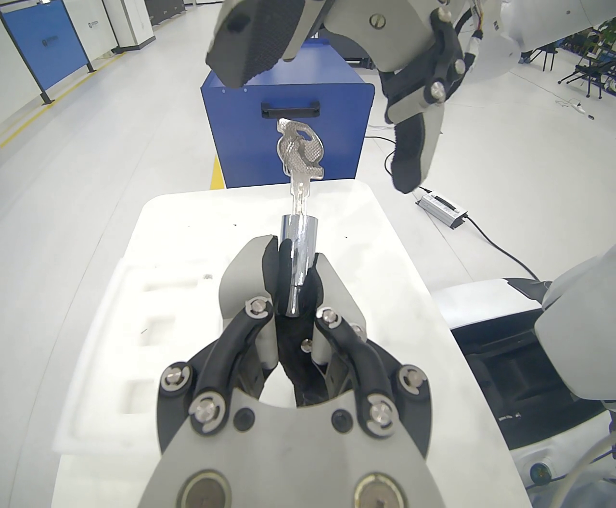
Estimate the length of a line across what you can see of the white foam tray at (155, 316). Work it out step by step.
Physical size: about 28.4 cm
Edges: (103, 453), (183, 263)
Apparent size = sqrt((183 - 103)^2 + (453 - 263)^2) = 206 px
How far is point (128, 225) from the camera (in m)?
1.376
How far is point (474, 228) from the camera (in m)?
1.409
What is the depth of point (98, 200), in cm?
153.0
